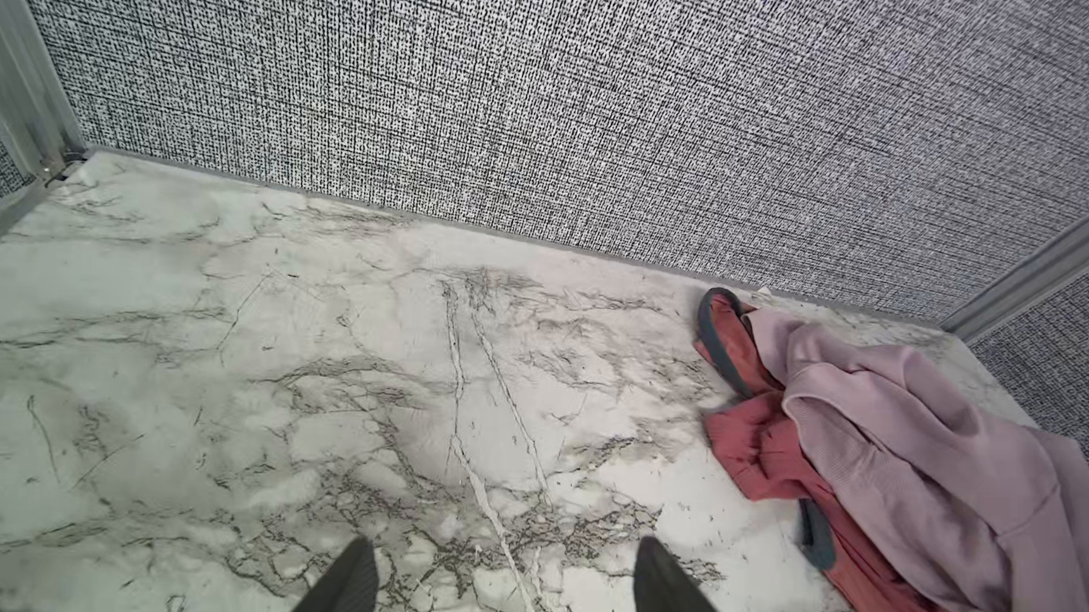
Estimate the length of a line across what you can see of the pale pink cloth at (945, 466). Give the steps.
True size ≈ 13.8 cm
Edge pixels: (880, 550), (988, 414)
Apparent size = sqrt((988 - 880)^2 + (550 - 414)^2) = 174 px
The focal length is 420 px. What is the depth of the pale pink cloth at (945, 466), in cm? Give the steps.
Depth = focal length * true size / apparent size = 420 * 13.8 / 174 = 33.3 cm
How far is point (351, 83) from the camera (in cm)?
40.6
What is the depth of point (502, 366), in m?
0.368
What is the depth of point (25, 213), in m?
0.332
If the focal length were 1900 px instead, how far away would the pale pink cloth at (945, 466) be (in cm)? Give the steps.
Depth = focal length * true size / apparent size = 1900 * 13.8 / 174 = 150.7 cm
